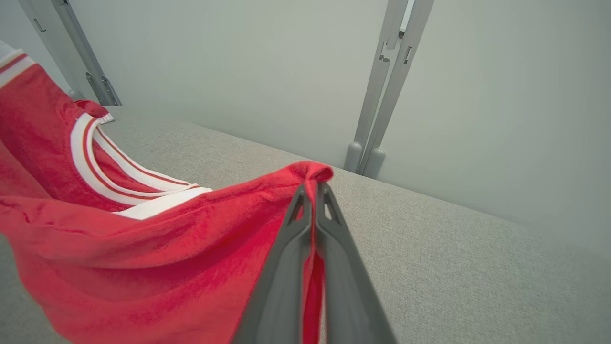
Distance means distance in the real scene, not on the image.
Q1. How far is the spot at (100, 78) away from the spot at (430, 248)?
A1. Around 119.1cm.

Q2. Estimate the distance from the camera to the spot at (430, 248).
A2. Around 31.2cm.

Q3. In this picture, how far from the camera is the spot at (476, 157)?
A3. Around 57.4cm.

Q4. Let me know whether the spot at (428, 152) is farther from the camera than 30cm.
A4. Yes.

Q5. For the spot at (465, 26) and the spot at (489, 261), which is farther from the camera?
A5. The spot at (465, 26).

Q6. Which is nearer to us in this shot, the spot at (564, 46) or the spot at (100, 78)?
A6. The spot at (564, 46).

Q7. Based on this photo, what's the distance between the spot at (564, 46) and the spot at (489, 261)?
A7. Around 40.9cm.

